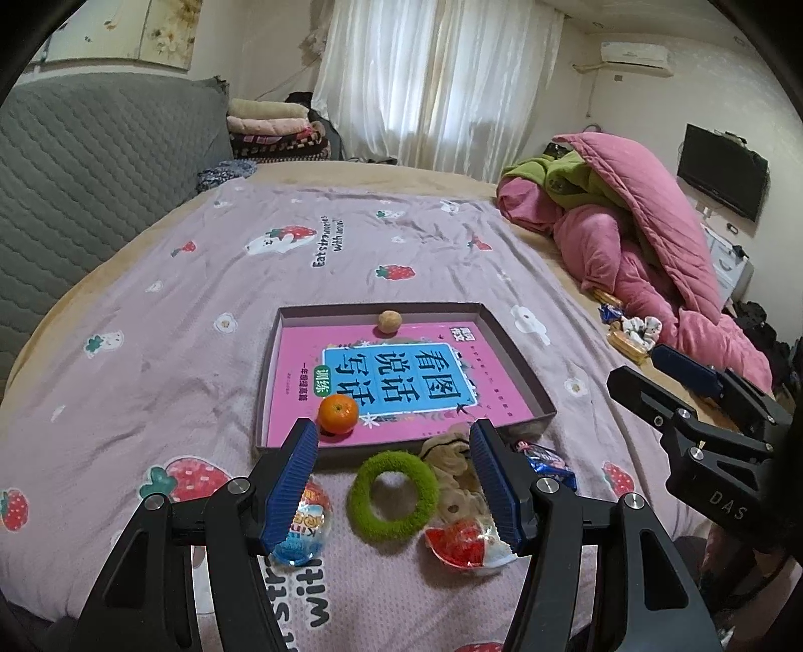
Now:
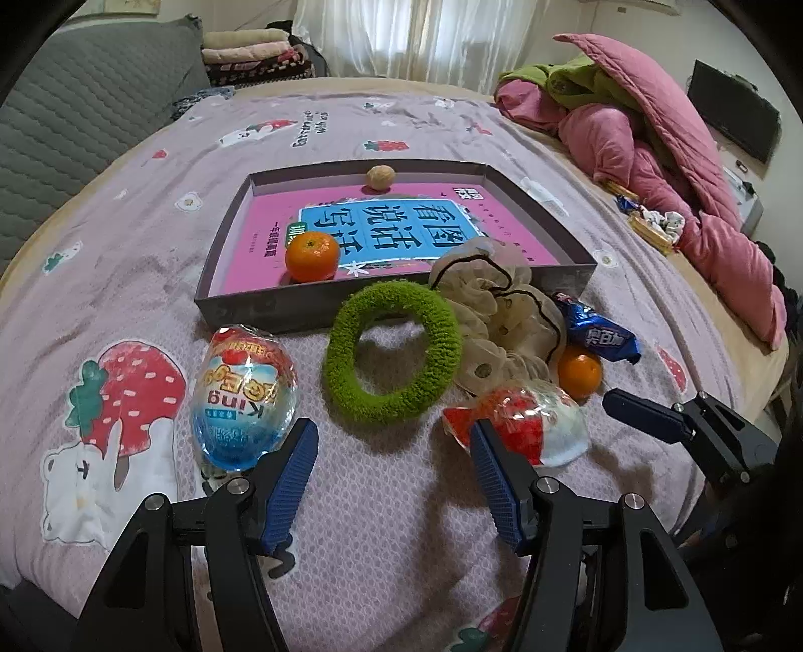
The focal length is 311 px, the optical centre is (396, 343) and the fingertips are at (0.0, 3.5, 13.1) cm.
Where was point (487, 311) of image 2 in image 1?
[460, 469]
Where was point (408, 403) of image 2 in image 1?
[403, 531]
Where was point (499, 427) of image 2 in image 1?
[457, 545]
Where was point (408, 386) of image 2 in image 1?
[403, 520]
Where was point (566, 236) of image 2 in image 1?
[536, 384]
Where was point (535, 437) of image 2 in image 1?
[479, 551]
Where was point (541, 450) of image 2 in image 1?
[483, 558]
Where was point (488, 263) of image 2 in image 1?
[462, 442]
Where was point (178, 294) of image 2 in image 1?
[228, 421]
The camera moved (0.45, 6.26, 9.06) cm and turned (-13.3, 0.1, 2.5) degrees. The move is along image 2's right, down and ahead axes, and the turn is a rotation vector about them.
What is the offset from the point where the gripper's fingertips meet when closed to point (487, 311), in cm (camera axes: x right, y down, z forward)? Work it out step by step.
In image 1: (460, 469)
Lens distortion: too large to triangulate
Depth by eye ≈ 17.0 cm
Right of the camera ≈ 5.1 cm
Down from the camera ≈ -1.9 cm
Offset = (right, down, depth) − fingertips = (5.1, -1.9, 17.0) − (0.0, 3.5, 13.1) = (5.1, -5.4, 3.9) cm
Would the fingertips close on that exact spot? no
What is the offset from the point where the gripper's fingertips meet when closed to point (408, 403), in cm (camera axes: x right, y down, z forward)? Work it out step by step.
In image 1: (403, 531)
Lens distortion: too large to triangulate
Depth by eye ≈ 13.9 cm
Right of the camera = (x − centre x) × depth / focal length = (408 − 396) × 13.9 / 311 = 0.5 cm
Down from the camera = (y − centre y) × depth / focal length = (403 − 343) × 13.9 / 311 = 2.7 cm
Offset = (right, down, depth) − fingertips = (0.5, 2.7, 13.9) − (0.0, 3.5, 13.1) = (0.5, -0.8, 0.8) cm
Would the fingertips close on that exact spot? maybe
